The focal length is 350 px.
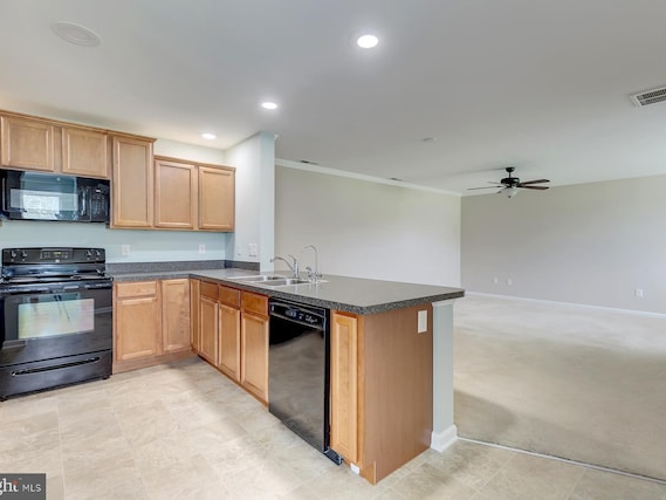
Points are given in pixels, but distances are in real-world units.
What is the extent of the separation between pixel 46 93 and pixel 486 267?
820cm

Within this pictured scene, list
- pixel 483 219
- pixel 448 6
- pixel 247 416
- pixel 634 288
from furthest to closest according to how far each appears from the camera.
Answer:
pixel 483 219 > pixel 634 288 > pixel 247 416 > pixel 448 6

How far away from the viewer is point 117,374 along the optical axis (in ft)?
11.0

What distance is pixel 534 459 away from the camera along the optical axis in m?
2.02

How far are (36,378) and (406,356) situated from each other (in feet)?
10.0

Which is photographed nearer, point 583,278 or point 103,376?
point 103,376

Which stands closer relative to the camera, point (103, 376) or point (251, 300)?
point (251, 300)

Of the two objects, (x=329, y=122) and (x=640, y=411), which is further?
(x=329, y=122)

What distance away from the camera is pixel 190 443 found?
2203mm

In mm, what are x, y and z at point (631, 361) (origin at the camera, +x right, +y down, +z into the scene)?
(3273, 1218, 3727)

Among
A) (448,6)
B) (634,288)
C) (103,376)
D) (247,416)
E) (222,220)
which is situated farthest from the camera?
(634,288)

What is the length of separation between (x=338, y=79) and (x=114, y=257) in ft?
9.79

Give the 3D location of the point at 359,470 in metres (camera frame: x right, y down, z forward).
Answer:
(0.15, 1.20, 1.89)

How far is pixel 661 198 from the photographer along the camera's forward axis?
5880 millimetres

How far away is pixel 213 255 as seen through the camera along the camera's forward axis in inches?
174

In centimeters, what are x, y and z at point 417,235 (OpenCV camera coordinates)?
(182, -30, 742)

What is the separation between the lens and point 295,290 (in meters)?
2.30

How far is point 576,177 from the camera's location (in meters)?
6.14

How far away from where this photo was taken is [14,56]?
2296mm

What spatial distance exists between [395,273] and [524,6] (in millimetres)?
5523

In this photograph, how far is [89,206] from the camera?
11.0ft

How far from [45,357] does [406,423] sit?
2994 mm

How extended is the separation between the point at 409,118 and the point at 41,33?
279 centimetres
